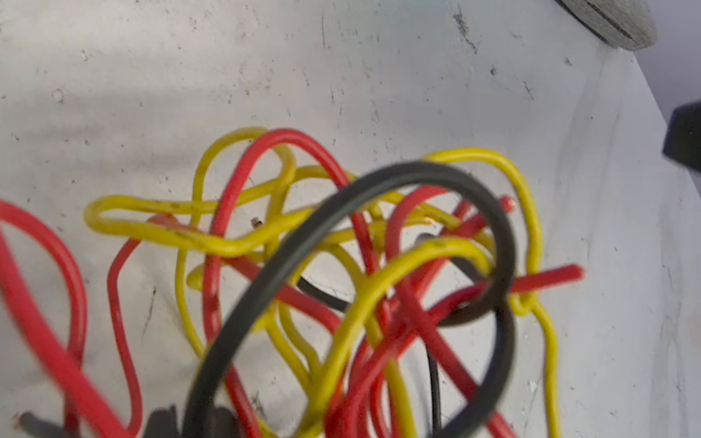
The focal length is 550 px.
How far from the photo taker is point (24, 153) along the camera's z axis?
0.453ft

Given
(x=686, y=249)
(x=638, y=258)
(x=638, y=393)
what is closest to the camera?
(x=638, y=393)

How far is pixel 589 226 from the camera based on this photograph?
42.4cm

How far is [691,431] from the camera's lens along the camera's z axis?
44.7 centimetres

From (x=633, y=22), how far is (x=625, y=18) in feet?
0.041

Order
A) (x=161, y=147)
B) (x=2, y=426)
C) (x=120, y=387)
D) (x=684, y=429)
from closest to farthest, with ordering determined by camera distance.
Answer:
(x=2, y=426) → (x=120, y=387) → (x=161, y=147) → (x=684, y=429)

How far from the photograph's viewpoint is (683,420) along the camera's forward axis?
1.446ft

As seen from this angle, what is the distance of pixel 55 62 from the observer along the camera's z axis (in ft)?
0.493

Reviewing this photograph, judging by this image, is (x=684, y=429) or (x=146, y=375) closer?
(x=146, y=375)

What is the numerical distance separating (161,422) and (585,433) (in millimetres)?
295

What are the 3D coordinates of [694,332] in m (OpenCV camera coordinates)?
(0.238, 0.071, 0.510)

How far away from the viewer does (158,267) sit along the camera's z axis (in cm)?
16.5

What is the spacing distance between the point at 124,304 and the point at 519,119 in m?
0.304

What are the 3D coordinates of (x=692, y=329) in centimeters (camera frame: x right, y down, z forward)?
(23.7, 6.9, 51.0)

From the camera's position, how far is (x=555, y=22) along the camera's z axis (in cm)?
50.3

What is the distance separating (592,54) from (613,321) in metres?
0.244

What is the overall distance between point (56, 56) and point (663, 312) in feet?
1.479

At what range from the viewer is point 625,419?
0.379 meters

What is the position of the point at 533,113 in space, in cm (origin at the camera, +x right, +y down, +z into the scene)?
(11.6, -7.0, 41.5)

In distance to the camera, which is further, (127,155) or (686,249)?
(686,249)

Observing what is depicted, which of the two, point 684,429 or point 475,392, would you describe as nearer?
point 475,392

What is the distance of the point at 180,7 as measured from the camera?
0.640 ft

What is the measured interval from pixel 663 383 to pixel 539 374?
0.153m
